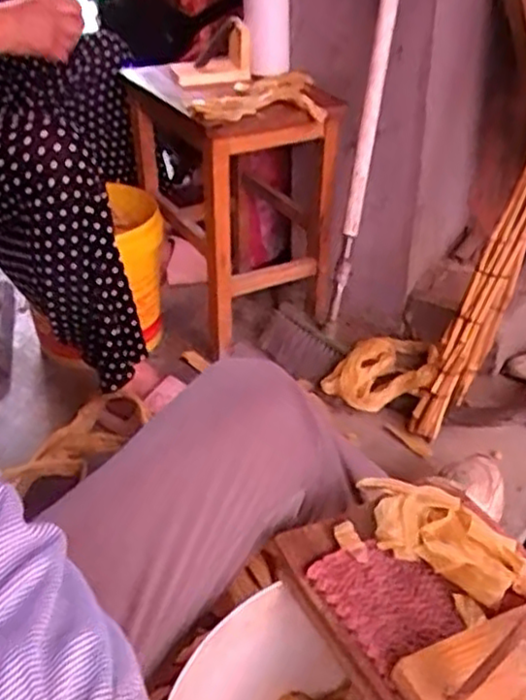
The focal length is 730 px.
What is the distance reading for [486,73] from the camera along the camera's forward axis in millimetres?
1180

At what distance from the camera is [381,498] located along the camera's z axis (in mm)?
564

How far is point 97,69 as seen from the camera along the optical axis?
3.968 feet

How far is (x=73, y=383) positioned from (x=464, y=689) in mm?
972

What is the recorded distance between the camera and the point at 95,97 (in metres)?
1.231

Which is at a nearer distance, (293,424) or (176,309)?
(293,424)

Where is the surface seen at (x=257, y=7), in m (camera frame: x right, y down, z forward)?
(-0.008, -0.506, 1.087)

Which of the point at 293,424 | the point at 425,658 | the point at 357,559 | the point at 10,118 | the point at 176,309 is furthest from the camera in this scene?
the point at 176,309

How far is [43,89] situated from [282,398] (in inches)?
33.09

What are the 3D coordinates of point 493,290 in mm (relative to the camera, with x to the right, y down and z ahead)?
(314, -81, 989)

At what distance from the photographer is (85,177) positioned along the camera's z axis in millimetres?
864

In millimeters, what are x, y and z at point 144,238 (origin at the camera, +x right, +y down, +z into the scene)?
(-200, -187, 1237)

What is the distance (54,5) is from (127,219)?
378mm

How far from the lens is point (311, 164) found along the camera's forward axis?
1.168 m

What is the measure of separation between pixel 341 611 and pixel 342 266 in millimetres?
733

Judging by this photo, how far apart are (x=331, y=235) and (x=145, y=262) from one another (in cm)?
32.2

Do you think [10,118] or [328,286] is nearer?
[10,118]

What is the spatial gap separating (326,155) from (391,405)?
0.396 m

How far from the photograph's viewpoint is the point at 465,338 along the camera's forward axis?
1.019 m

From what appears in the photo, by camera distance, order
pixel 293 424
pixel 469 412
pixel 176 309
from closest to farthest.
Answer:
pixel 293 424 → pixel 469 412 → pixel 176 309

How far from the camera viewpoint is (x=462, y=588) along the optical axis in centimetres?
47.9

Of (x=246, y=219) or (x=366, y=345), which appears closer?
(x=366, y=345)

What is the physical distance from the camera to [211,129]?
977 millimetres
